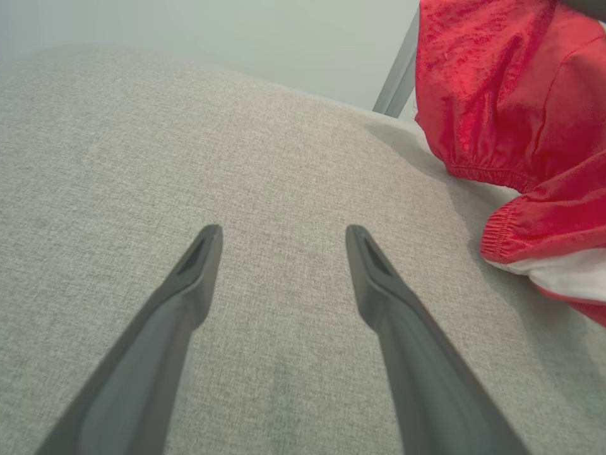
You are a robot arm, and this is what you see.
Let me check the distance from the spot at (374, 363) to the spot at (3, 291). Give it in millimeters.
194 millimetres

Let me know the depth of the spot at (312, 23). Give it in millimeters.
616 millimetres

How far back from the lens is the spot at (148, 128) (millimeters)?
244 millimetres

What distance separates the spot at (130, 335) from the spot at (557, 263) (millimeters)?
245 millimetres

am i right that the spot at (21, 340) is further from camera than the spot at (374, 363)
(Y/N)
N

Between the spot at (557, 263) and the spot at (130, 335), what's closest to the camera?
the spot at (130, 335)

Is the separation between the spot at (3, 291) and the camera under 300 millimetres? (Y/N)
Y

